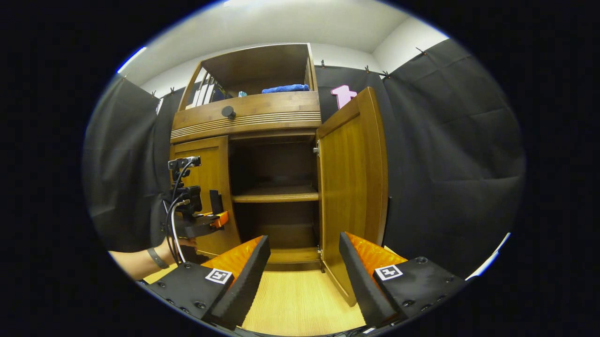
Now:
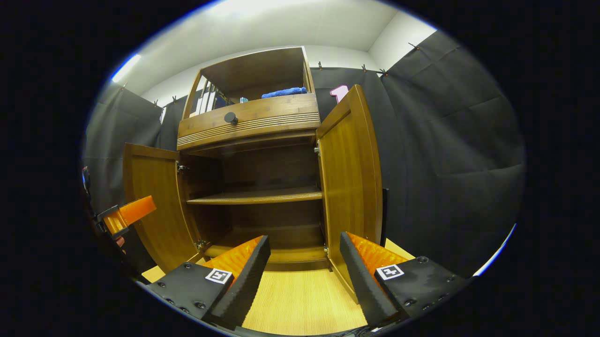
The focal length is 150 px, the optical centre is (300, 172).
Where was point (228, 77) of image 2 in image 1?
[228, 70]
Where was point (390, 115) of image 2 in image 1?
[390, 118]
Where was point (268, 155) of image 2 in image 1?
[264, 152]
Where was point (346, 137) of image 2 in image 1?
[351, 139]
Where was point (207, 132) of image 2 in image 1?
[203, 126]
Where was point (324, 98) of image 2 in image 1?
[325, 97]
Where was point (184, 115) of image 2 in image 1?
[180, 107]
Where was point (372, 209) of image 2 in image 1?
[376, 217]
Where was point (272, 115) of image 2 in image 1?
[271, 112]
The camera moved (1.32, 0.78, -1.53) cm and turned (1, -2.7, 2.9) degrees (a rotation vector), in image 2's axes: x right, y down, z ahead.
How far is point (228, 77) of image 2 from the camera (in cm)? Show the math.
Match in image 1: (228, 70)
Lens distortion: too large to triangulate
Depth ≈ 66.1 cm
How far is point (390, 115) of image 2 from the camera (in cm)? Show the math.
Match in image 1: (390, 118)
Lens distortion: too large to triangulate
Depth ≈ 95.6 cm
